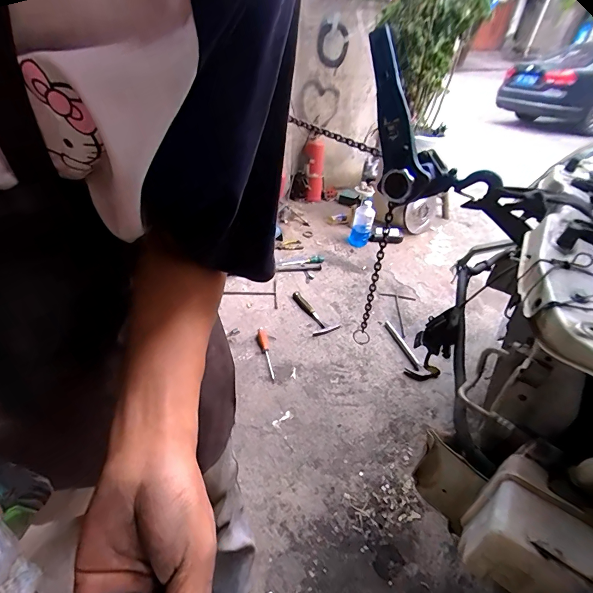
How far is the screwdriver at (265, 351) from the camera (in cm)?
144.6
